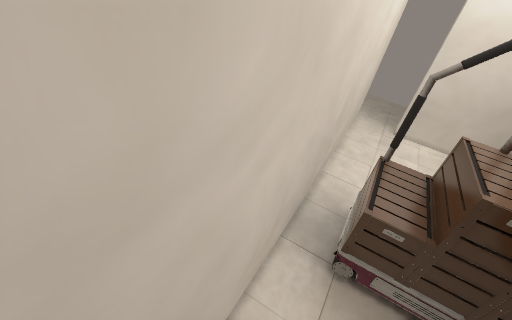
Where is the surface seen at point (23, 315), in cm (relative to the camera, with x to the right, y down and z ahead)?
(-16.6, 11.1, 18.4)

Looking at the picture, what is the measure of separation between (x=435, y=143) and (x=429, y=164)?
1.198 ft

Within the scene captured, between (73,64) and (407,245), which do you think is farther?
(407,245)

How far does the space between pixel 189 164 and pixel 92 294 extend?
0.151m

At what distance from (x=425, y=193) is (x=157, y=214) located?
1.202m

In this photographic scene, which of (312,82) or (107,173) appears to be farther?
(312,82)

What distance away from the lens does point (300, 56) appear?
0.459 m

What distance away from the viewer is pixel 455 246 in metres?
0.845

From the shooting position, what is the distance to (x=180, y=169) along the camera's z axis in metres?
0.279

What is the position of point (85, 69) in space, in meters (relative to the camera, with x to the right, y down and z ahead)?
(-0.099, -0.053, 0.150)

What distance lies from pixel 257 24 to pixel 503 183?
1.003 meters

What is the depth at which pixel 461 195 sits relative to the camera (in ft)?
2.919

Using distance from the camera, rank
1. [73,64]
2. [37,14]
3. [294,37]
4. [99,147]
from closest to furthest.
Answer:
[37,14] → [73,64] → [99,147] → [294,37]

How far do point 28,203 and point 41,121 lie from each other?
0.052m

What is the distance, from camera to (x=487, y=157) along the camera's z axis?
99.7 cm

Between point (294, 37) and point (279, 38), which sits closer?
point (279, 38)

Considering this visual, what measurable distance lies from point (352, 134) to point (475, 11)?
1.238m

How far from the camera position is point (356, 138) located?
7.746 ft

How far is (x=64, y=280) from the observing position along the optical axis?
0.203 metres

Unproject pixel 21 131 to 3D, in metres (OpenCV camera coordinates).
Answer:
(-0.123, -0.015, 0.135)

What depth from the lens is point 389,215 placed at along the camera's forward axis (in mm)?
966

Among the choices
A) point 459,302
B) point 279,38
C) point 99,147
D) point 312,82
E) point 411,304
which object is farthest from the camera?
point 411,304

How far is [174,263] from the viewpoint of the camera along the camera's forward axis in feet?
1.198
